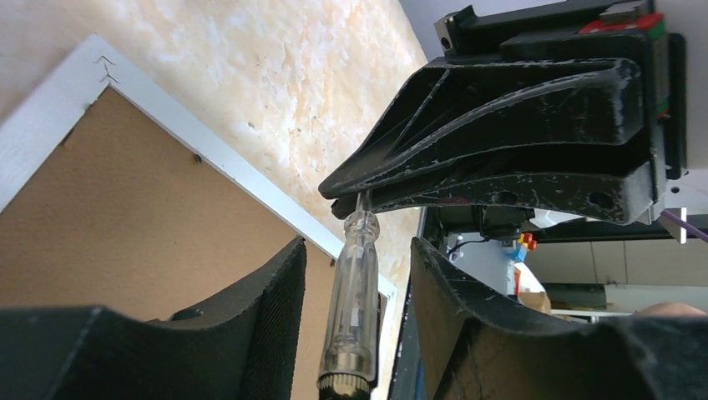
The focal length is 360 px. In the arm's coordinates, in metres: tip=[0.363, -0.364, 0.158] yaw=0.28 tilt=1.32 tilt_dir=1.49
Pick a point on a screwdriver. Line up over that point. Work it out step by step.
Screwdriver: pixel (347, 362)
Going straight down, the gripper lands at: (200, 262)
Offset right in the image ~ -0.037 m (as if seen from straight overhead; perspective puts the point's pixel right of the landing spot)
Offset up in the image ~ -0.038 m
Image right, in the arm's axes = (cos(yaw), sin(yaw)) = (cos(0.28), sin(0.28)) = (0.961, 0.276)
Image up, in the arm's axes = (-sin(yaw), cos(yaw)) = (-0.276, 0.961)
Move = offset right * image right + offset up * image up = -0.037 * (0.961, 0.276) + (-0.038) * (-0.276, 0.961) = (-0.025, -0.047) m
Target = tip + move = (0.363, -0.364) + (-0.025, -0.047) = (0.338, -0.411) m
Distance to move = sqrt((-0.025)**2 + (-0.047)**2) = 0.053 m
Lined up already (within 0.02 m)? 0.053 >= 0.02, so no
